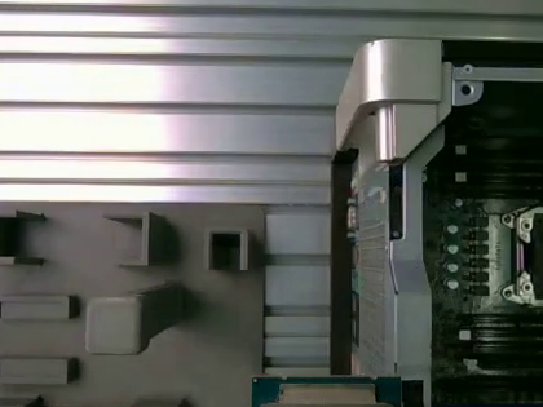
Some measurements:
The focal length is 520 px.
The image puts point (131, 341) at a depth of 0.25 m.
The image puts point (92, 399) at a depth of 0.39 m.
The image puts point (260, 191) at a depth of 0.41 m.
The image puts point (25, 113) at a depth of 0.42 m.
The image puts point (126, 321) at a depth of 0.26 m.
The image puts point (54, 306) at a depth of 0.39 m.
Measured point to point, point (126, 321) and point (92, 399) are 0.17 m apart.
